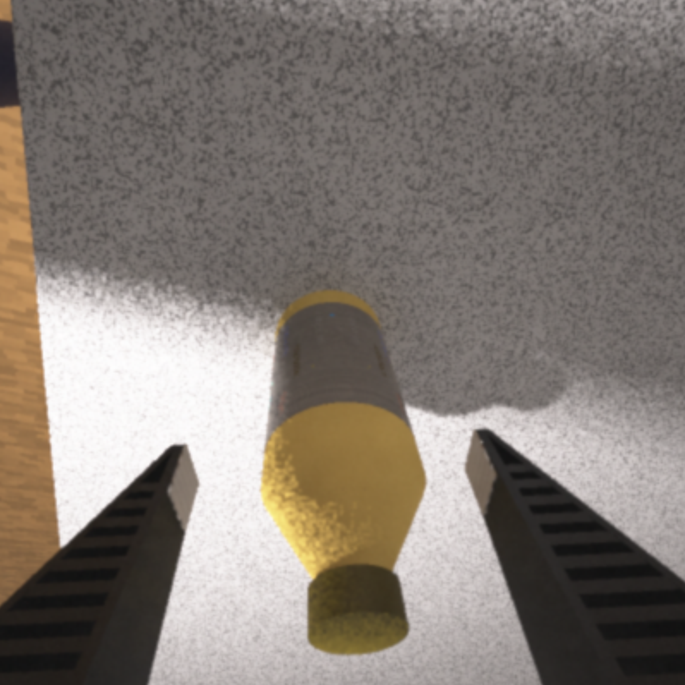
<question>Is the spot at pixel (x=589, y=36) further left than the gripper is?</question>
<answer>no</answer>
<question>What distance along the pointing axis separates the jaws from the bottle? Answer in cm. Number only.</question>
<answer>1.5</answer>
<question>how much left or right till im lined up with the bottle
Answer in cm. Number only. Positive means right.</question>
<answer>+0.4</answer>
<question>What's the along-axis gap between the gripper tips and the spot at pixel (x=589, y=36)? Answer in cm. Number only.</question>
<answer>13.8</answer>
